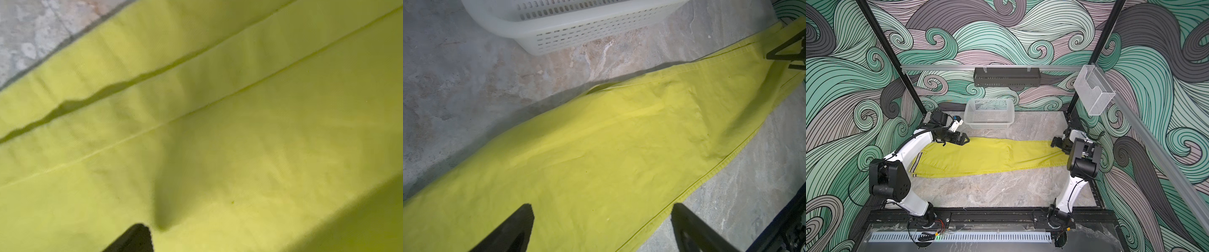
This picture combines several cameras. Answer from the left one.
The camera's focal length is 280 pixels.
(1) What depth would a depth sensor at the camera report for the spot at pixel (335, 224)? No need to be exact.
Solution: 10 centimeters.
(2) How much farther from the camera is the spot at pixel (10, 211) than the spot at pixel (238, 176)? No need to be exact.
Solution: 5 centimeters.
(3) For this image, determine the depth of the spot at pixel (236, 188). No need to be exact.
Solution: 11 centimeters.
